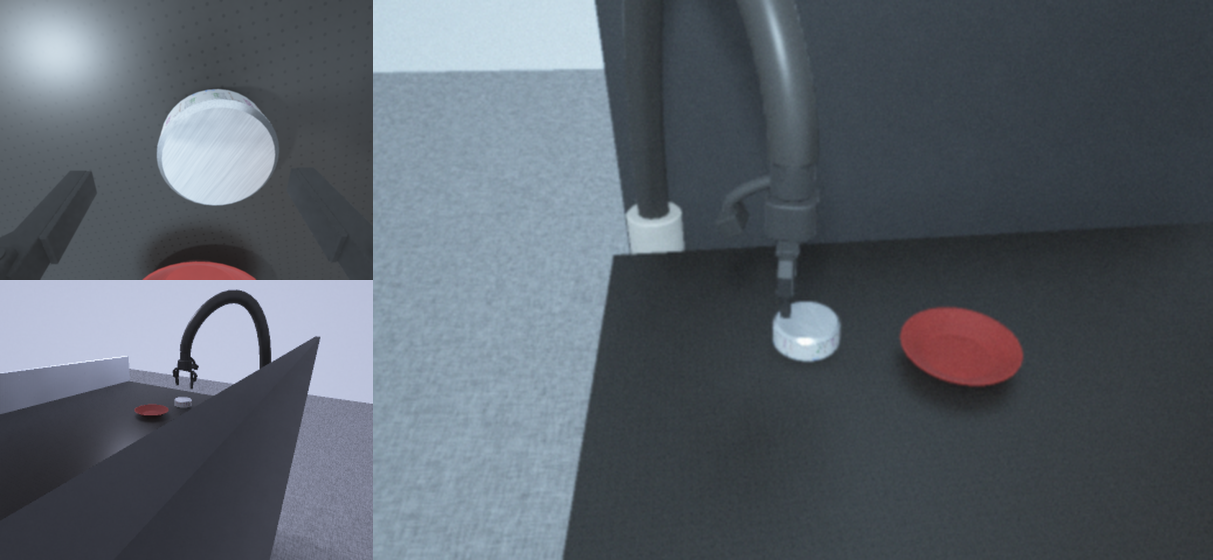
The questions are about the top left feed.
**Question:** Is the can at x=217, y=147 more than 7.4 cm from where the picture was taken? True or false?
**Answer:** True.

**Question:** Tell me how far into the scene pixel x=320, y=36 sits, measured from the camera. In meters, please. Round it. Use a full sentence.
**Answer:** Seen from the camera, pixel x=320, y=36 lies at a depth of 0.15 m.

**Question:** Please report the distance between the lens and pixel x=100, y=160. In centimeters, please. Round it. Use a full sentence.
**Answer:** The z-distance from the camera to pixel x=100, y=160 is 20 cm.

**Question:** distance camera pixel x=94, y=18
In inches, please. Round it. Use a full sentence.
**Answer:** Relative to the camera, pixel x=94, y=18 sits at a depth of 6 in.

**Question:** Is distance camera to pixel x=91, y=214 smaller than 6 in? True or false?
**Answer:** False.

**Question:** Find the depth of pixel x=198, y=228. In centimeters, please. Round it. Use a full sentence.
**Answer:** From where the picture was taken, pixel x=198, y=228 is about 23 cm away.

